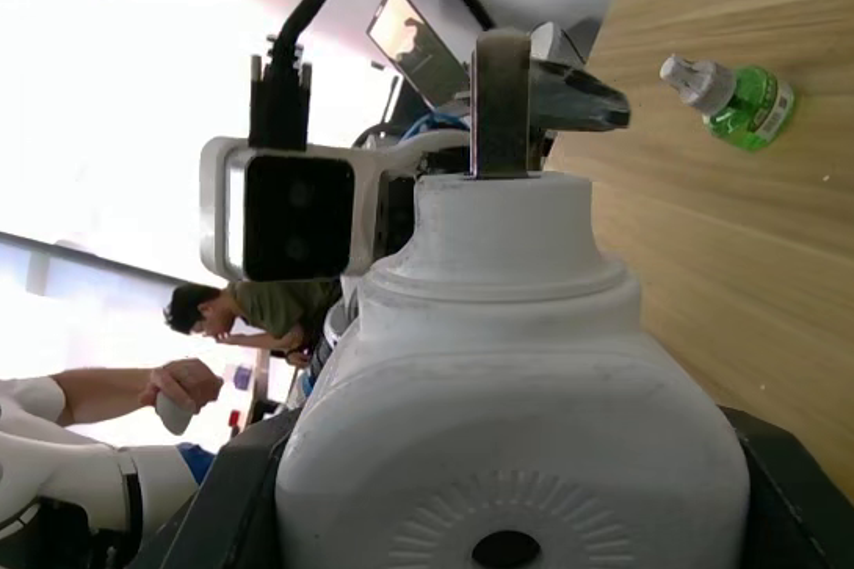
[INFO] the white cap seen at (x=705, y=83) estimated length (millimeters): 45
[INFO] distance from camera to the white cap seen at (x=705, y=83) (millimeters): 345
